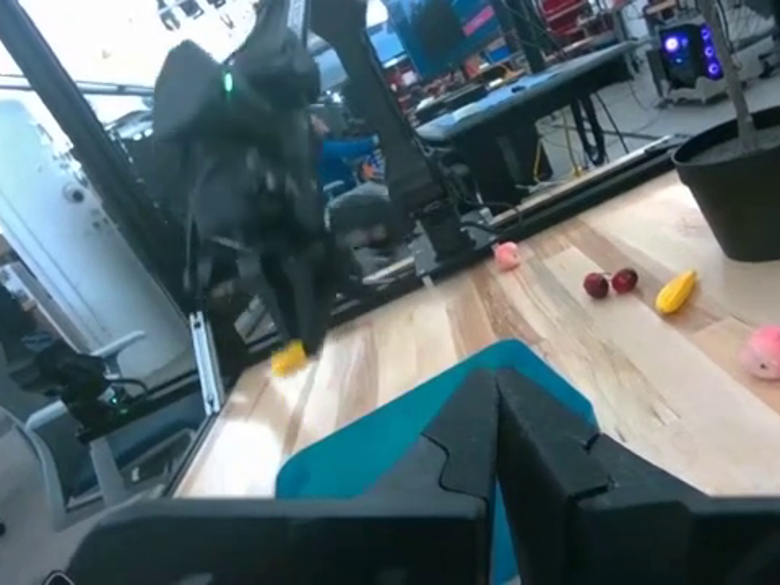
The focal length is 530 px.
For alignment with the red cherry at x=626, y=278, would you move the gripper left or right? right
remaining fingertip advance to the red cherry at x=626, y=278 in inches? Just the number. 14
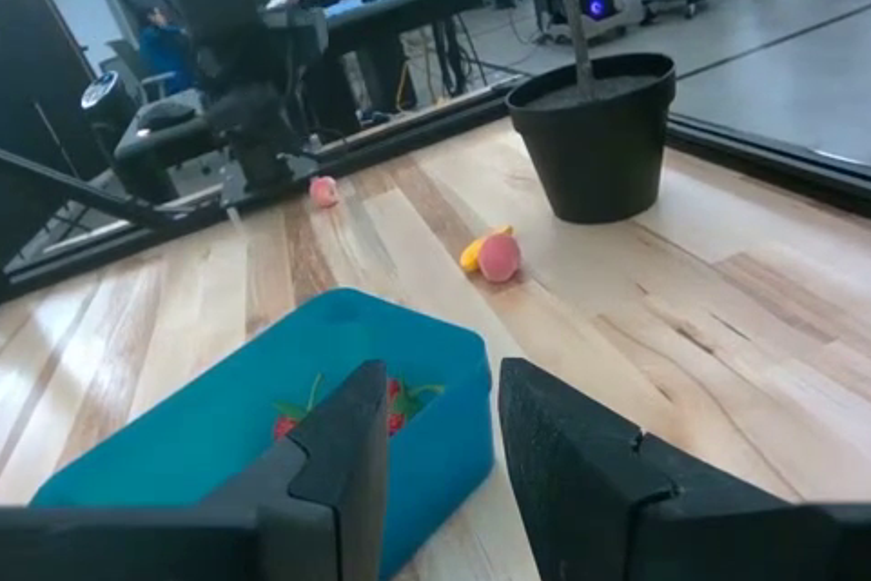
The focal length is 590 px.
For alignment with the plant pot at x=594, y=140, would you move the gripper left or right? right
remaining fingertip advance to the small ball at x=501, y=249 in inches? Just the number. 12
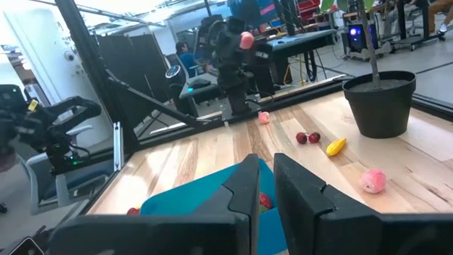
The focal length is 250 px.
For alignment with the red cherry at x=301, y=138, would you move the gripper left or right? right
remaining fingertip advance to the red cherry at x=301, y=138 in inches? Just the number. 15
